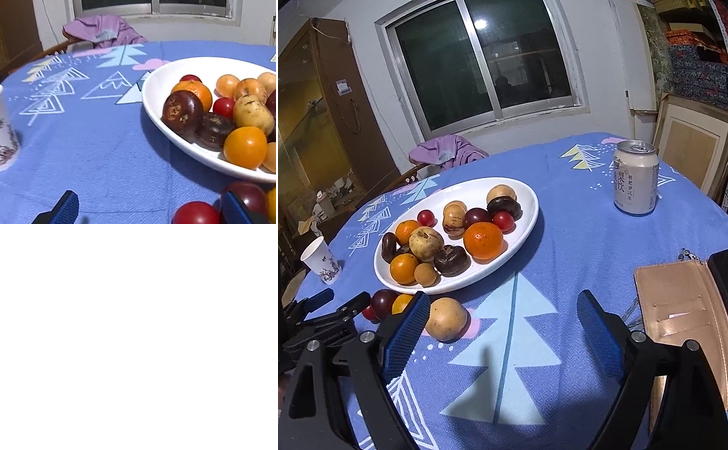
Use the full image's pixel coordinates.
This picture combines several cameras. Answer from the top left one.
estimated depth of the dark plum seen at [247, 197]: 10.3 cm
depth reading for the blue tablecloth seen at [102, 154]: 19.5 cm
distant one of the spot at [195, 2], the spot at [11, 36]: the spot at [195, 2]
